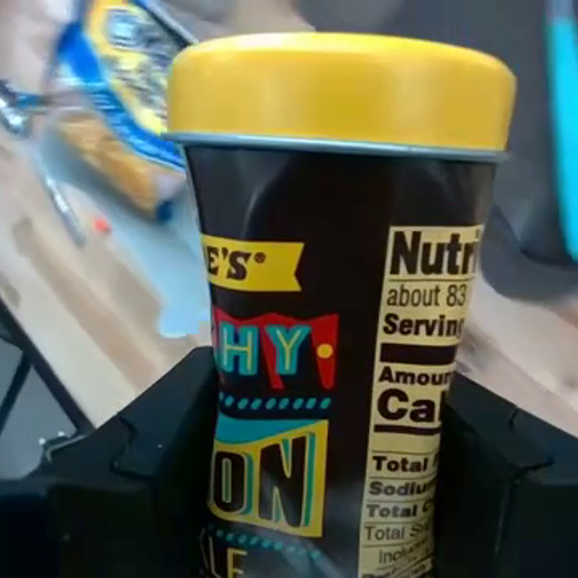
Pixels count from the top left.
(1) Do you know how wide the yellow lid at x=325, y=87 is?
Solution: 1.1 centimeters.
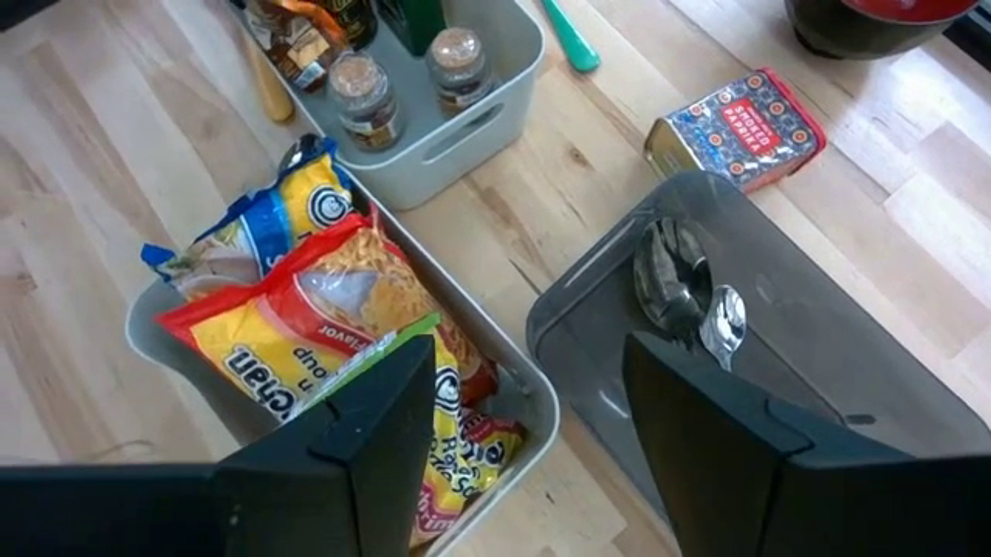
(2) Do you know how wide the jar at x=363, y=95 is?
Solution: 3.4 centimeters.
